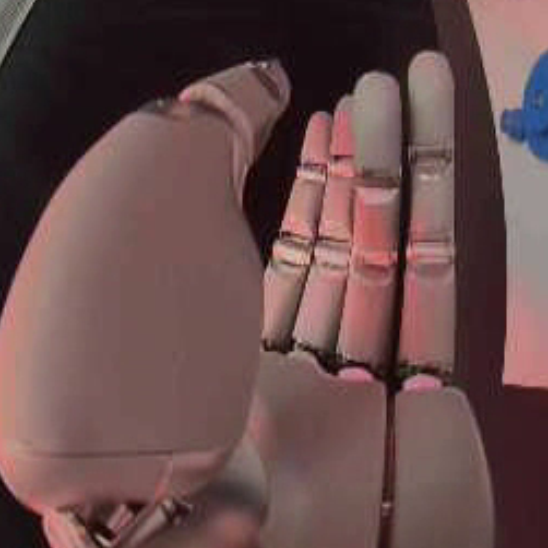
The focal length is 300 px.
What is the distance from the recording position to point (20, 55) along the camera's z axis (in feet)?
2.856

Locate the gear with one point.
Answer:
(546, 105)

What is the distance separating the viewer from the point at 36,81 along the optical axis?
85.1 cm

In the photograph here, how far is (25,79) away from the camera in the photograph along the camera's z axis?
0.857 m

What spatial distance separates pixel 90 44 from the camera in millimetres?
842

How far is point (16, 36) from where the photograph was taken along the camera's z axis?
2.913 ft
